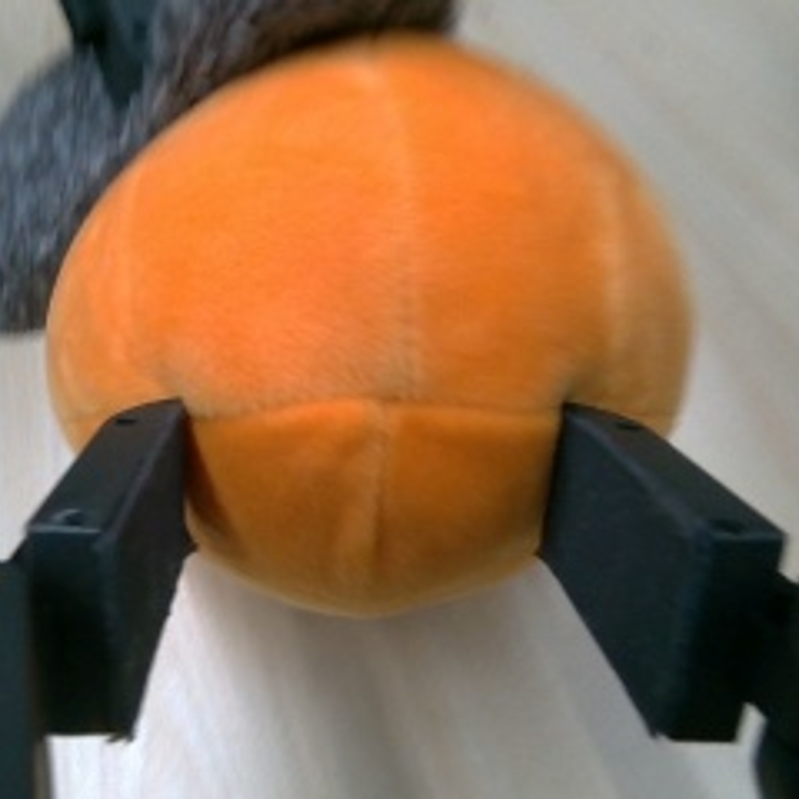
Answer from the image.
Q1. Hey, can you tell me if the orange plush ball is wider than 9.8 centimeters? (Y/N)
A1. N.

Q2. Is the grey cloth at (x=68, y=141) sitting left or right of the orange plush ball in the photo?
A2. Left.

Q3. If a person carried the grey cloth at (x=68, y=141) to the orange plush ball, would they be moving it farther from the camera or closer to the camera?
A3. Closer.

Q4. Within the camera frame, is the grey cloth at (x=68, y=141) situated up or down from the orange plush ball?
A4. Up.

